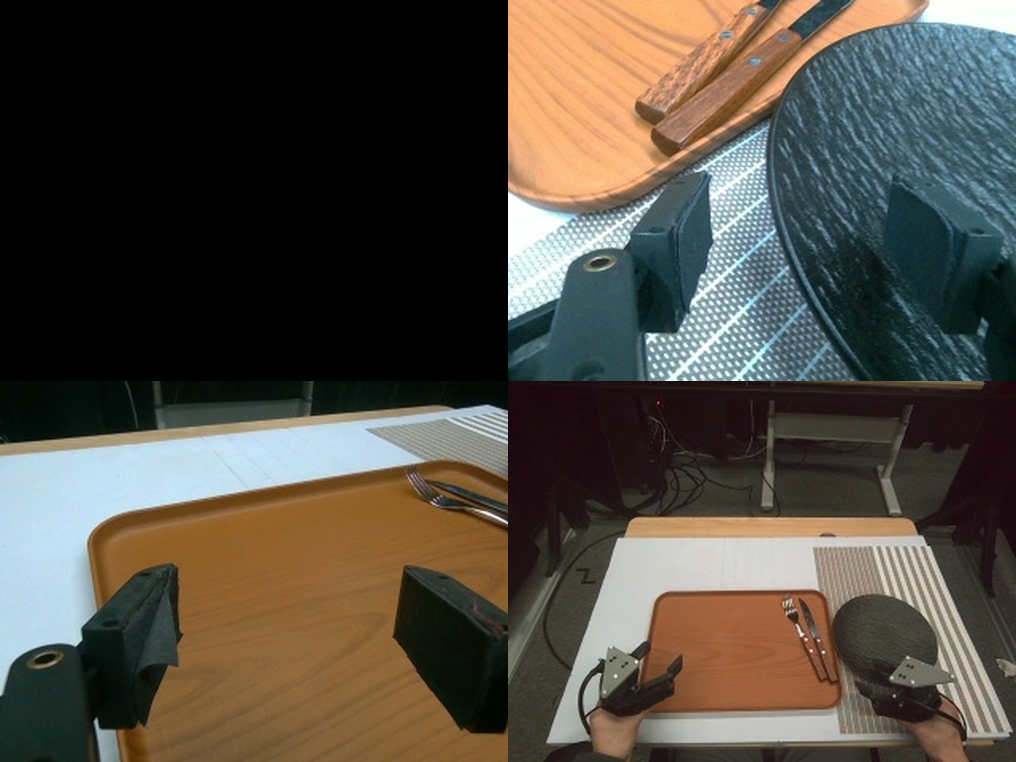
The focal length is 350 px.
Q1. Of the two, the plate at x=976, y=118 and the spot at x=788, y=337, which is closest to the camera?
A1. Pretty sure it's the spot at x=788, y=337.

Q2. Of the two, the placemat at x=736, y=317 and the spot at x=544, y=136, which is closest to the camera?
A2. Pretty sure it's the placemat at x=736, y=317.

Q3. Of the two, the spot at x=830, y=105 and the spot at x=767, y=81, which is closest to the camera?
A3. Pretty sure it's the spot at x=830, y=105.

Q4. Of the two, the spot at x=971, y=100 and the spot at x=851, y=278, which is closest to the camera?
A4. Pretty sure it's the spot at x=851, y=278.

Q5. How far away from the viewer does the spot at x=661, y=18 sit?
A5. Its depth is about 0.19 meters.

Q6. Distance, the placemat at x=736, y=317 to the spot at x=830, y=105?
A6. About 0.09 meters, straight-line.

